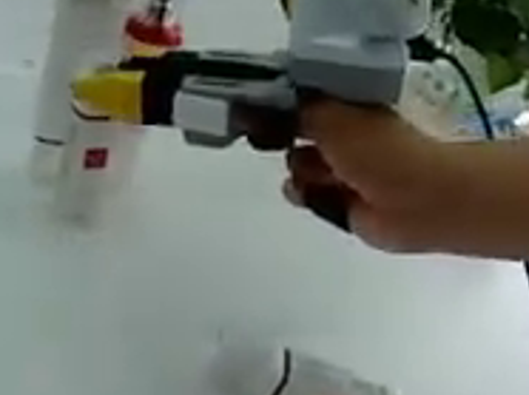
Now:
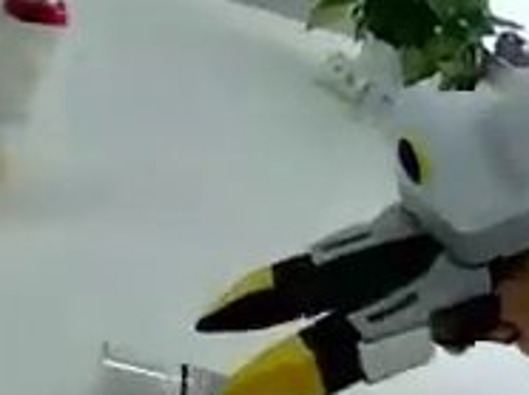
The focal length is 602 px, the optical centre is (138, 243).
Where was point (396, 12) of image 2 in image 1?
[482, 21]
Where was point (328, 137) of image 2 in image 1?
hidden
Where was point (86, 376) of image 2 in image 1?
[201, 361]
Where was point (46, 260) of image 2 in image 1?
[164, 258]
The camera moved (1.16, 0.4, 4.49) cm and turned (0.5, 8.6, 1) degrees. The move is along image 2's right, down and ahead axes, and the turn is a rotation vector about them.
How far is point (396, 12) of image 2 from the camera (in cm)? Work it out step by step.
In image 1: (482, 21)
Lens distortion: too large to triangulate
Estimated depth: about 92.8 cm
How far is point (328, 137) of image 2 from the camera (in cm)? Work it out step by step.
In image 1: hidden, so can't triangulate
Estimated depth: about 78.8 cm
